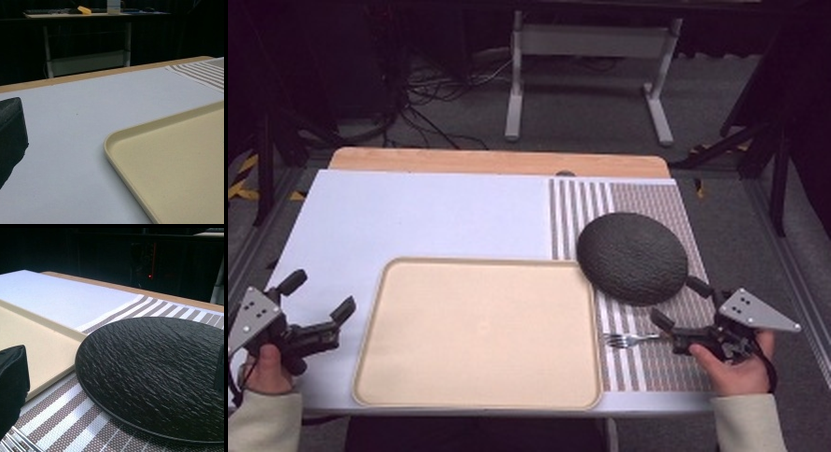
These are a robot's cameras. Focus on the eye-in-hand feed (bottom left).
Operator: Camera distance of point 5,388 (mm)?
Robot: roughly 70 mm
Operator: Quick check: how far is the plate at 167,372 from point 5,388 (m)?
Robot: roughly 0.184 m
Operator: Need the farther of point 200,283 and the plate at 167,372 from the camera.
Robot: point 200,283
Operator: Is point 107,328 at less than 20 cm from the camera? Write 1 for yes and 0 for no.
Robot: 0
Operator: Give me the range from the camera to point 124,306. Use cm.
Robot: roughly 41.8 cm
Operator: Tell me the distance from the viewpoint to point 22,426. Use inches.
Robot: roughly 6.8 in
